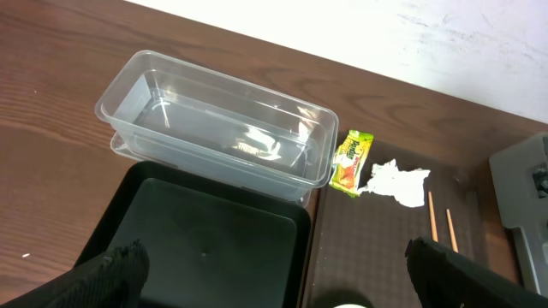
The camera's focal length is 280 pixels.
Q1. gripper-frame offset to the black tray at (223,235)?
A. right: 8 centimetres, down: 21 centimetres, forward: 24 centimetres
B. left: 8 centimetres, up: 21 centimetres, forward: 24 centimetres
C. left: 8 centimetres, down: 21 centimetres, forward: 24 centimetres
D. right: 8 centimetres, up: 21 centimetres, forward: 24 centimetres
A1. C. left: 8 centimetres, down: 21 centimetres, forward: 24 centimetres

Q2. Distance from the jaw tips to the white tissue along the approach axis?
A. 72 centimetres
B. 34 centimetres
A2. B. 34 centimetres

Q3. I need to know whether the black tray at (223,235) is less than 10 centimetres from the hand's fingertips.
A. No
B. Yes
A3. A. No

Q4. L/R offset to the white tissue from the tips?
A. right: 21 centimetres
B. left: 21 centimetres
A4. A. right: 21 centimetres

